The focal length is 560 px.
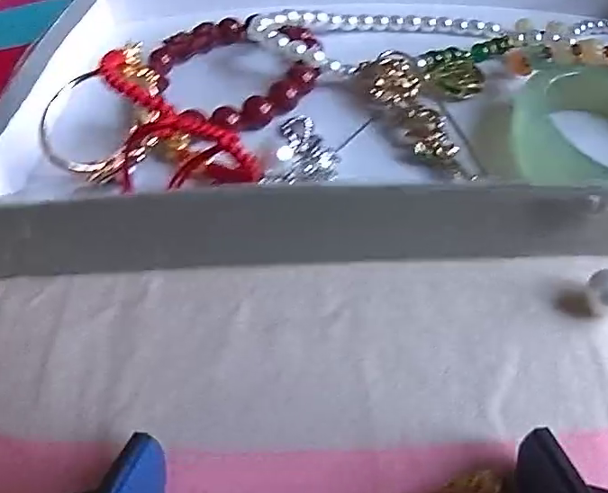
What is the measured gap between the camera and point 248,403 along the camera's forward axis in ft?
0.427

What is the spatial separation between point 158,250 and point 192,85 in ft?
0.305

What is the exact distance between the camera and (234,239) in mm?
147

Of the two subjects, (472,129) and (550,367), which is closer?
(550,367)

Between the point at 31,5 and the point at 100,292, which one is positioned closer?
the point at 100,292

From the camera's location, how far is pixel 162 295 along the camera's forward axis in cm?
15.3

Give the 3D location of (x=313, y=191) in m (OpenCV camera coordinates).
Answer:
(0.002, -0.013, 0.132)

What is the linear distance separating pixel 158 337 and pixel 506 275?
0.320 feet

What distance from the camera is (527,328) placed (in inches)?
5.43

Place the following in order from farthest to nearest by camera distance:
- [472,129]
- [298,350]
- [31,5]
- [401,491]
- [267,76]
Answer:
1. [31,5]
2. [267,76]
3. [472,129]
4. [298,350]
5. [401,491]

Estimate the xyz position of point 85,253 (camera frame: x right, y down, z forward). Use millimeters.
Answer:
(-63, 1, 151)

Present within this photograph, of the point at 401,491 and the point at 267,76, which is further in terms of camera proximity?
the point at 267,76

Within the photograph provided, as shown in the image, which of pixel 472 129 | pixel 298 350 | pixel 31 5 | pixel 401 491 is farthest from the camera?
pixel 31 5

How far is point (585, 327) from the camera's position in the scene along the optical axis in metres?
0.137

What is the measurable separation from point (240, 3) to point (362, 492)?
0.754 ft

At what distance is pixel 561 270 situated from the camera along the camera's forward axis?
0.149 metres

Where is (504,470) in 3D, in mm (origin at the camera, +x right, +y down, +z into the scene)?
(46, 51, 114)

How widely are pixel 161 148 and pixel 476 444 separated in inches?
5.34

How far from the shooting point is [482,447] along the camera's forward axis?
4.65 inches

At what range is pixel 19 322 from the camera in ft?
0.494

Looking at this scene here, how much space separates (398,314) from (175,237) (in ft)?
0.206

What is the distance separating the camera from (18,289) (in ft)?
0.520

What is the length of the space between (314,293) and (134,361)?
5.2 centimetres
